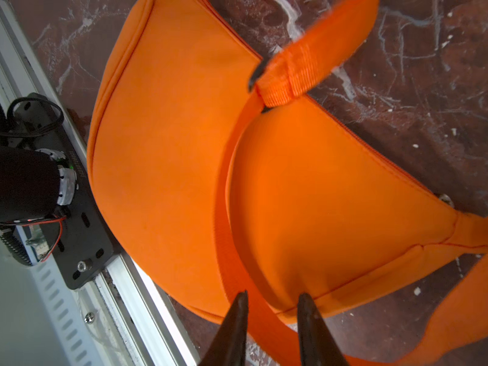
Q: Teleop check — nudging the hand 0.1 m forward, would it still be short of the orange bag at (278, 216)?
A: no
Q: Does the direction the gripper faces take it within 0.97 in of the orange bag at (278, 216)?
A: yes
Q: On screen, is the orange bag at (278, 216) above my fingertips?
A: yes
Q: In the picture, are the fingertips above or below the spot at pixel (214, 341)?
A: above
